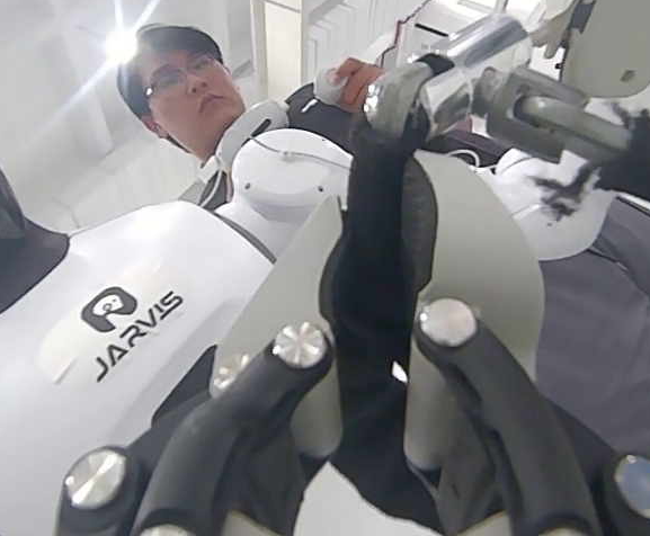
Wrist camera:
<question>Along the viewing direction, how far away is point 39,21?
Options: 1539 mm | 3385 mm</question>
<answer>3385 mm</answer>
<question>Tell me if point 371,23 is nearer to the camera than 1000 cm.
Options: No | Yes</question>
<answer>Yes</answer>
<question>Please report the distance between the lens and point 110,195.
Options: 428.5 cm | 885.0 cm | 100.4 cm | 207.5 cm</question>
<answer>428.5 cm</answer>
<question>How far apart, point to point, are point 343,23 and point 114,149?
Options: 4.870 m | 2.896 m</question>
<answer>2.896 m</answer>
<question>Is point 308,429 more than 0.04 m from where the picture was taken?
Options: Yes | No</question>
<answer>Yes</answer>
